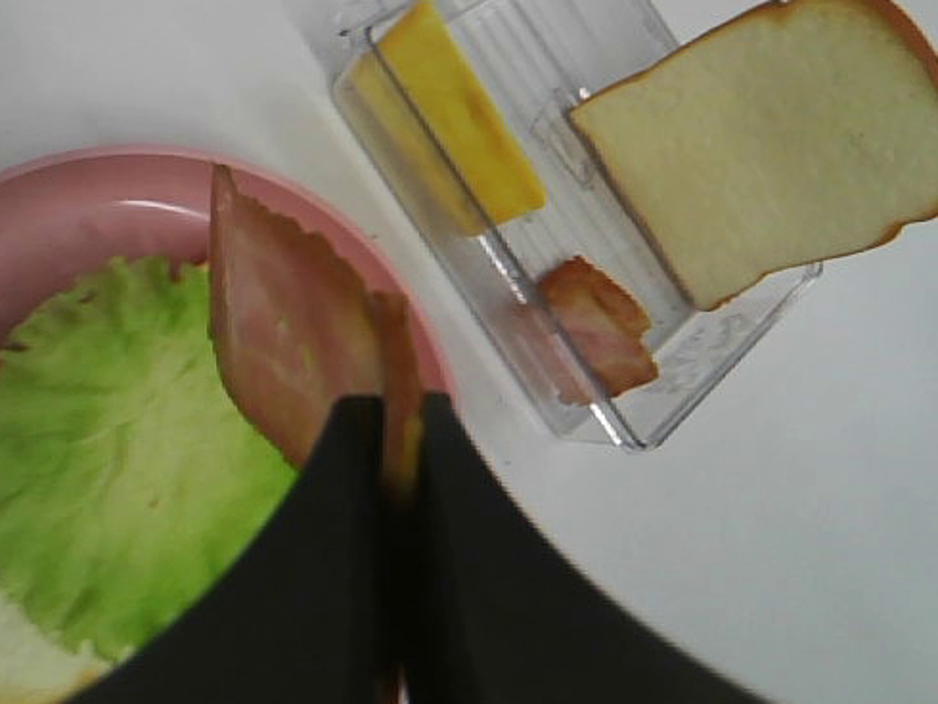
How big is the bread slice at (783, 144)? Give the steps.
Actual size ≈ 13.4 cm
Endpoints: (641, 223), (936, 60)
Apparent size = √((936 − 641)² + (223 − 60)²) = 337 px
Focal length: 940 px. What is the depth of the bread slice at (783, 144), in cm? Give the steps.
Depth = focal length × actual size / apparent size = 940 × 13.4 / 337 = 37.4 cm
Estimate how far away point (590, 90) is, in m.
0.444
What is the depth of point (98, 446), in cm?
27.9
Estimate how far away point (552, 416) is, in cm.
37.7
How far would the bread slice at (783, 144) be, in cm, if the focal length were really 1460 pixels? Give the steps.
Depth = focal length × actual size / apparent size = 1460 × 13.4 / 337 = 58.1 cm
